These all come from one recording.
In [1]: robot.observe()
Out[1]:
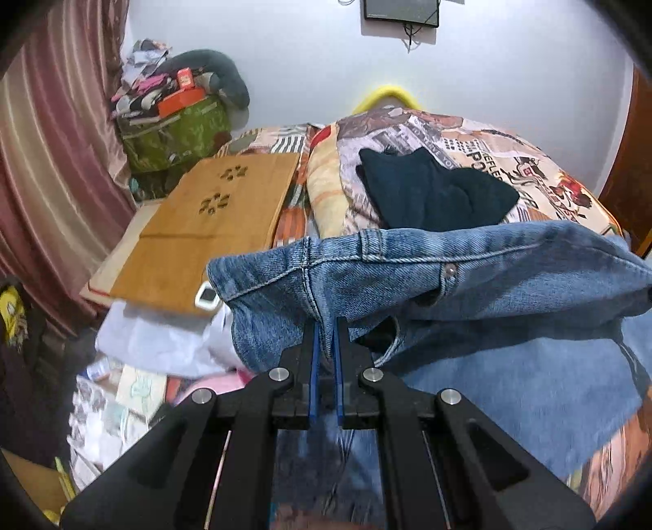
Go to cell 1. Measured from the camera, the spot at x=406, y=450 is 4.6 cm away.
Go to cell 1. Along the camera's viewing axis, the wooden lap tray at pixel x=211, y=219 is 48.0 cm out.
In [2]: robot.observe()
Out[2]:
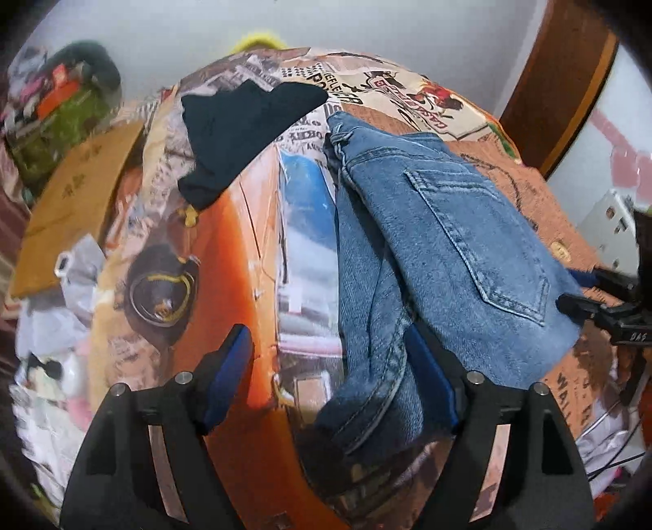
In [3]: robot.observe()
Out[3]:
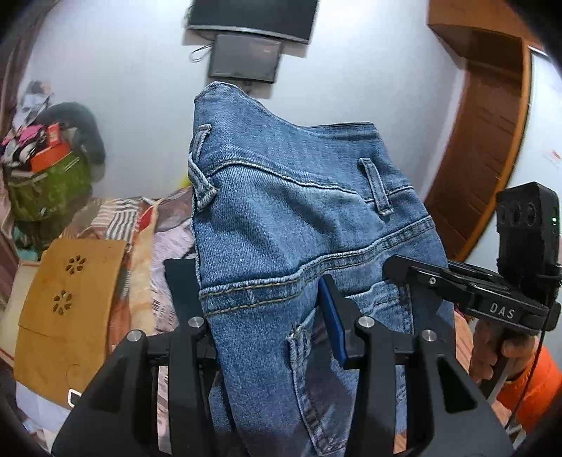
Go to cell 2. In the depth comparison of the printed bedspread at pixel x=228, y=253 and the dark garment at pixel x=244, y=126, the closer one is the printed bedspread.
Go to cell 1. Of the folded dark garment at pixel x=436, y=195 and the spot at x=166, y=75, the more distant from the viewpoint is the spot at x=166, y=75.
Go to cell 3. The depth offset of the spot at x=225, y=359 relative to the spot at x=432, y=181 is -193.7 cm.
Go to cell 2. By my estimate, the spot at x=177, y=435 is 4.6 cm from the camera.
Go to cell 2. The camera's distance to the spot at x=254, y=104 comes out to 40.4 cm.
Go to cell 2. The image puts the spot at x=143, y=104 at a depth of 57.1 cm.
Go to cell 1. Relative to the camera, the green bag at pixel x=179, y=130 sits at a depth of 98.6 cm.
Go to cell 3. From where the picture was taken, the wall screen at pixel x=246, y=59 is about 94.6 cm away.
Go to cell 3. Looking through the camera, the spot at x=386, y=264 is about 14.0 cm away.
